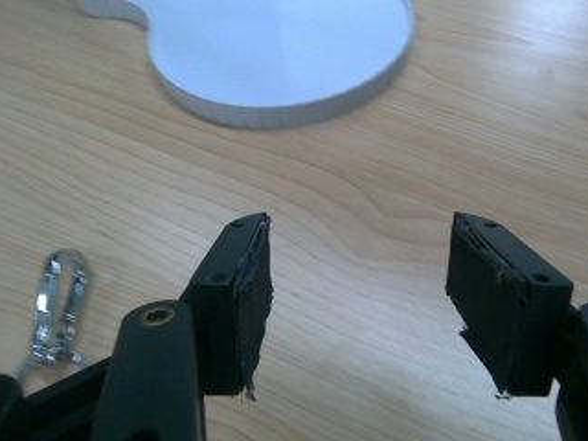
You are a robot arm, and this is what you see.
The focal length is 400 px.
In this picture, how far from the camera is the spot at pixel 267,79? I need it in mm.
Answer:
approx. 227 millimeters
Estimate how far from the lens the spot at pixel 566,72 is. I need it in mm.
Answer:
approx. 225 millimeters
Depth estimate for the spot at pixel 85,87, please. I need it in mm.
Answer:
approx. 261 millimeters
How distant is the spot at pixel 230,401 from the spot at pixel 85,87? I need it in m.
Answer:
approx. 0.215 meters
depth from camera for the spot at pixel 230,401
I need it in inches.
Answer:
approx. 6.0 inches
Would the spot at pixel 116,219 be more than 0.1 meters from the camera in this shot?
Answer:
yep
